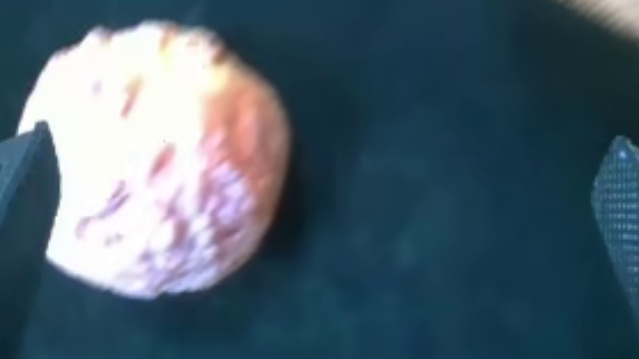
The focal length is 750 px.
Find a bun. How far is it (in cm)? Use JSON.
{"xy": [162, 153], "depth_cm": 17.7}
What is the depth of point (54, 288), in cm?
24.2
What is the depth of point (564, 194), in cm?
21.0
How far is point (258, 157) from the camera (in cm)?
19.7
